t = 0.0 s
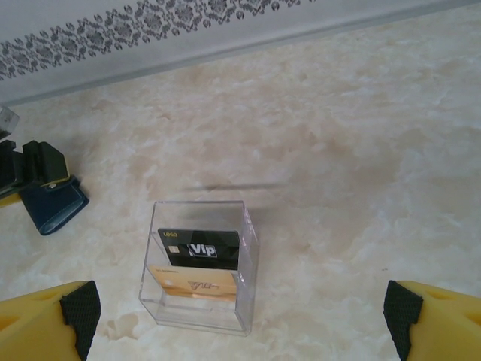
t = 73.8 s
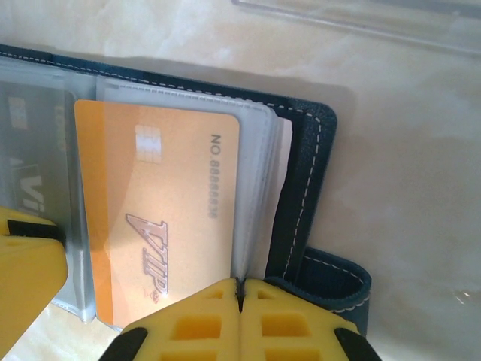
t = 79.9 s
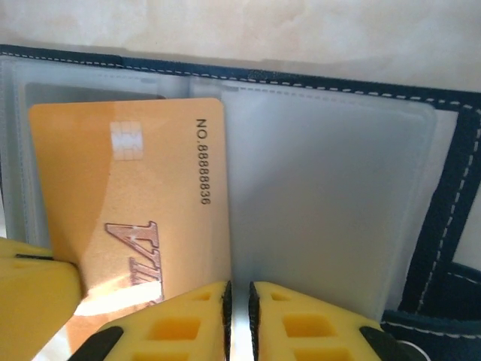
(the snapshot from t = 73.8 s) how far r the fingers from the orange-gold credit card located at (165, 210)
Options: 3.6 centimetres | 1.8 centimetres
3.6 centimetres
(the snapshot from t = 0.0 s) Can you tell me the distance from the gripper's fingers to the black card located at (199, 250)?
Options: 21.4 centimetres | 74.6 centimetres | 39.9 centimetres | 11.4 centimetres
21.4 centimetres
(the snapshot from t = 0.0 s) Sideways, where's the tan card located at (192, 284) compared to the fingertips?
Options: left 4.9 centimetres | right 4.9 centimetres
left 4.9 centimetres
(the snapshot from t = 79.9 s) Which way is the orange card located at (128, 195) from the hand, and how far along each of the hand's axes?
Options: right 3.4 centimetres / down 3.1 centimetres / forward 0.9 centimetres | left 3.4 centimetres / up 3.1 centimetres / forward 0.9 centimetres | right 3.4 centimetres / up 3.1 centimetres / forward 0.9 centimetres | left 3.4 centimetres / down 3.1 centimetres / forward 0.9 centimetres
left 3.4 centimetres / up 3.1 centimetres / forward 0.9 centimetres
